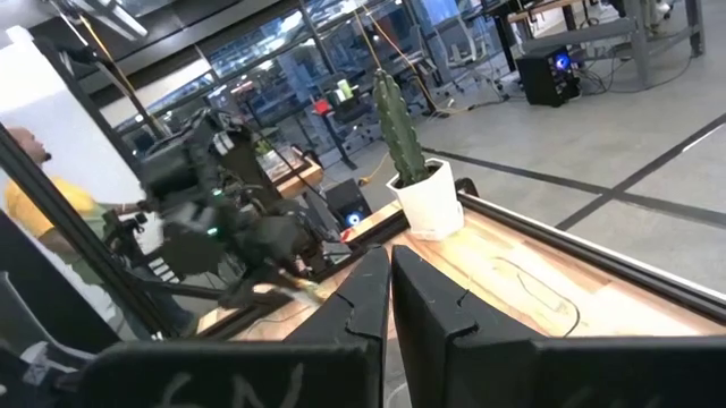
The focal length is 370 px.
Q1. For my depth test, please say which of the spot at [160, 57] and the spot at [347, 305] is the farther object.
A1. spot at [160, 57]

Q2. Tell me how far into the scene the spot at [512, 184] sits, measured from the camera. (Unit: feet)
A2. 8.3

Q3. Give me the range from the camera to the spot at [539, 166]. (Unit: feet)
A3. 8.4

